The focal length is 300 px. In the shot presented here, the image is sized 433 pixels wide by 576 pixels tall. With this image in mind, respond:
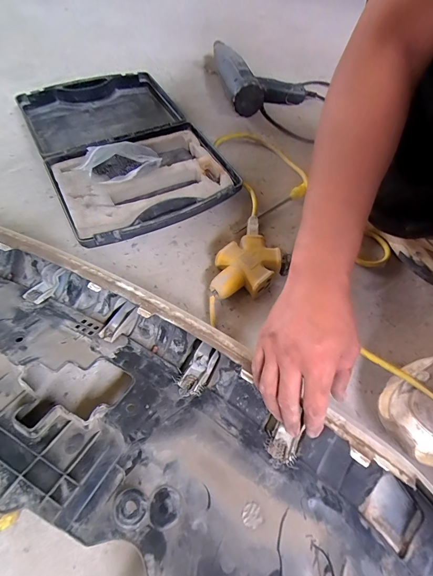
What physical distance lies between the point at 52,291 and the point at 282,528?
381 millimetres

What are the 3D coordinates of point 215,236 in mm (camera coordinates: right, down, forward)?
(-2, -86, 503)

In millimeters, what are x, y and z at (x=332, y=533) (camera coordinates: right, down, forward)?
(106, 226, 276)

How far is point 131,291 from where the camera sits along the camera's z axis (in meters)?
0.375

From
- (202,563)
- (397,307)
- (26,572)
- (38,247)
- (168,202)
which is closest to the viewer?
(202,563)

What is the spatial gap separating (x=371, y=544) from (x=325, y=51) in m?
0.938

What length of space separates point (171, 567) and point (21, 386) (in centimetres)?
23.3

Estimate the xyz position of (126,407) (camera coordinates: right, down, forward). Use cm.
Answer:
(-9.6, 12.7, 32.1)

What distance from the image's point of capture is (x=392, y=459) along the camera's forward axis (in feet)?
0.904

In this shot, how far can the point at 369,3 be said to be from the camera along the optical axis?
25.6cm

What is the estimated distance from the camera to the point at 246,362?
0.329 metres

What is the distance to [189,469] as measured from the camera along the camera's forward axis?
28.9 cm

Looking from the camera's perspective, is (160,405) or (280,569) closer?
(280,569)

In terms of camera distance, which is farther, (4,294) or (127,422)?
(4,294)

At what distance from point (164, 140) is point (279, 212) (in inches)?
10.15

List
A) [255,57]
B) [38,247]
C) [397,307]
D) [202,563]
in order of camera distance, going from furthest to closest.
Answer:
[255,57]
[397,307]
[38,247]
[202,563]

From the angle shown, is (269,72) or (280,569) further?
(269,72)

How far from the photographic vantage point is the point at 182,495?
27.1 centimetres

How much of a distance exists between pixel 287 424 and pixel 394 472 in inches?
3.86

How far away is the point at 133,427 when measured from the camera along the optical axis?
30.6cm

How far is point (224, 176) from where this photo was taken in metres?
0.541

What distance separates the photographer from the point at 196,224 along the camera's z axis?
51.6 cm

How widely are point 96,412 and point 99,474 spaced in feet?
0.187
